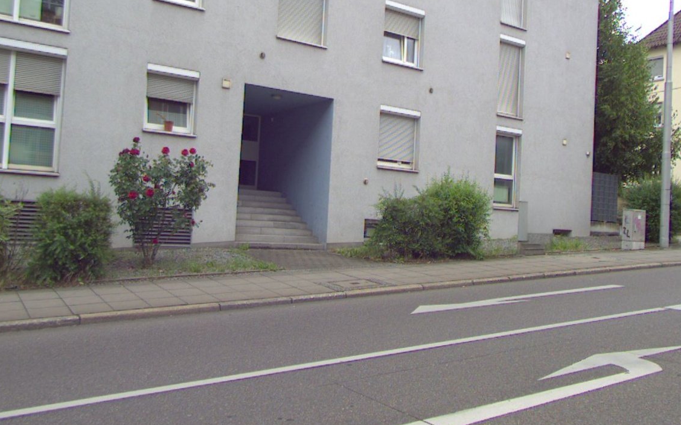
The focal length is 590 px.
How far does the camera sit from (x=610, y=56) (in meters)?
22.5

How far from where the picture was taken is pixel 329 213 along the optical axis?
1498 cm

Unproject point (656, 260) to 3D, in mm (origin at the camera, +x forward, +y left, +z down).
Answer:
(14769, -7462, 1082)

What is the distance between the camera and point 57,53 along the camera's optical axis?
443 inches

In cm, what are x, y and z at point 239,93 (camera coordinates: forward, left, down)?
(1343, 233, -264)

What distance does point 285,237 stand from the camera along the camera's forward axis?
14.6 metres

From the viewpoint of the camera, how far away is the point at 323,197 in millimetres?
14993

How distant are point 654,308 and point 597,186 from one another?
48.0ft

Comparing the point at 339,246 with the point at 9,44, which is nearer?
the point at 9,44

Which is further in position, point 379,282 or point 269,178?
point 269,178

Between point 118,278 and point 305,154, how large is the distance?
7372 mm

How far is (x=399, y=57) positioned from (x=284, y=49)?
3.75m

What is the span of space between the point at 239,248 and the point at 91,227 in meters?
3.99

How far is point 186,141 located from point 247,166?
19.1ft

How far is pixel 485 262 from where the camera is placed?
1266 cm

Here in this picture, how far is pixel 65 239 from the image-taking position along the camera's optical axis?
905cm

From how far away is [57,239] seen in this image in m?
8.88

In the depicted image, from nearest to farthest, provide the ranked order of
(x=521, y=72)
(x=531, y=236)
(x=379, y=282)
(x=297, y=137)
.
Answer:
(x=379, y=282) → (x=531, y=236) → (x=297, y=137) → (x=521, y=72)

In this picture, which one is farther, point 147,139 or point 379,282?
point 147,139

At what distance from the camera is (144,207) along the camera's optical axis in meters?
10.7

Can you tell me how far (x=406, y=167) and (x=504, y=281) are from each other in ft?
20.1

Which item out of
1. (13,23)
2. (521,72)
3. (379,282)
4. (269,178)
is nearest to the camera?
(379,282)

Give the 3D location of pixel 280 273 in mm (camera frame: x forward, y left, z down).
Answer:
(10351, 1062, 1025)
